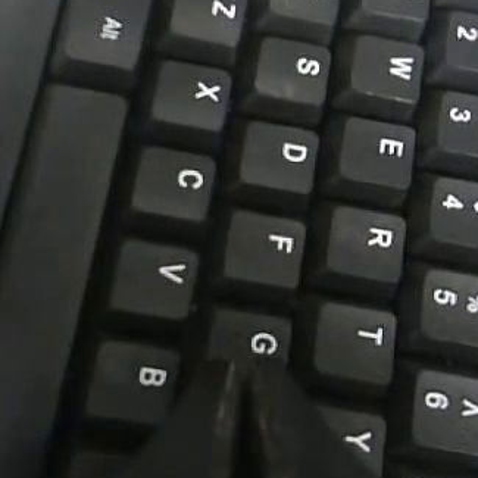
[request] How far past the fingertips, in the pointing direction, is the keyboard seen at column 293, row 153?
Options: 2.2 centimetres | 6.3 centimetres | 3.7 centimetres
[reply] 3.7 centimetres
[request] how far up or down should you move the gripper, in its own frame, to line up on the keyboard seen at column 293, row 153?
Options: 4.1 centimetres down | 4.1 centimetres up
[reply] 4.1 centimetres up
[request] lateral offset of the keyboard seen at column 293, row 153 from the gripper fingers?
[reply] 1.0 centimetres to the right
